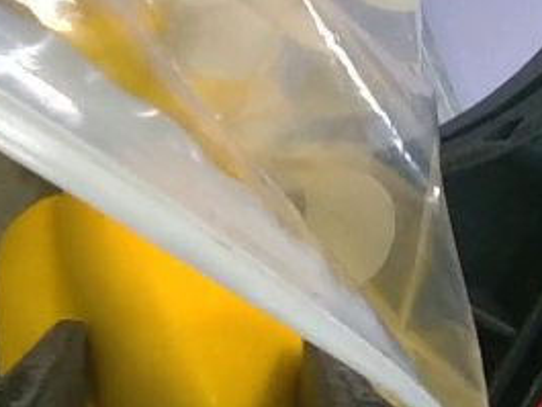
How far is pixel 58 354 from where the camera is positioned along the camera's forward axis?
12.0 centimetres

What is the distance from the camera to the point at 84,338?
134mm

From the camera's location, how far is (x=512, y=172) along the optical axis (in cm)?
17.0

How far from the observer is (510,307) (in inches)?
6.92

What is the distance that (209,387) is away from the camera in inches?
5.08

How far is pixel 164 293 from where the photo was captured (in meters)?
0.137

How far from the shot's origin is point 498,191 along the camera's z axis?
17.2cm

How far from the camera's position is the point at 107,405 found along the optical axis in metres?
0.137

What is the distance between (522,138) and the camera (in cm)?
16.7

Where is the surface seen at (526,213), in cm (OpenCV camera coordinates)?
(5.4, 0.2, 17.2)
